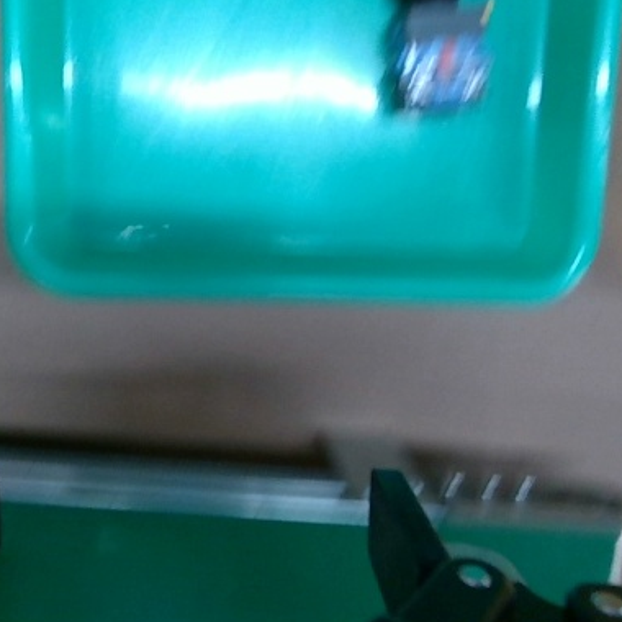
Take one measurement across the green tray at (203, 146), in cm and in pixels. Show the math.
True size ≈ 25.1 cm
Edges: (5, 80), (614, 80)
Size in the image = 614 − 5 = 609 px
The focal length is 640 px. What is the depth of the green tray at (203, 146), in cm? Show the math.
Depth = focal length × true size / size in the image = 640 × 25.1 / 609 = 26.4 cm
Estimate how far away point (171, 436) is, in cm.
30.4
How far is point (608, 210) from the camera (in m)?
0.292
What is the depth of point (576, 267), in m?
0.273
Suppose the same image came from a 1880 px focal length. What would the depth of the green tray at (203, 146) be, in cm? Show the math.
Depth = focal length × true size / size in the image = 1880 × 25.1 / 609 = 77.5 cm
